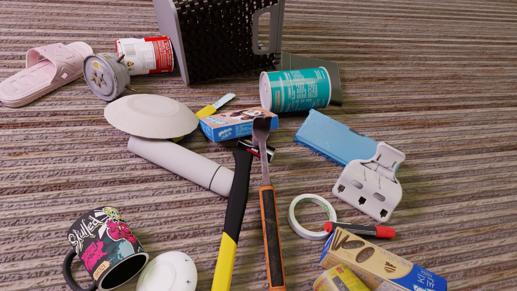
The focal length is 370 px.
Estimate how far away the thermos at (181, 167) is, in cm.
71.8
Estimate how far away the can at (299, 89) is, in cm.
87.2
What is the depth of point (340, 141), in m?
0.810
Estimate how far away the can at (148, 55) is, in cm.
87.7
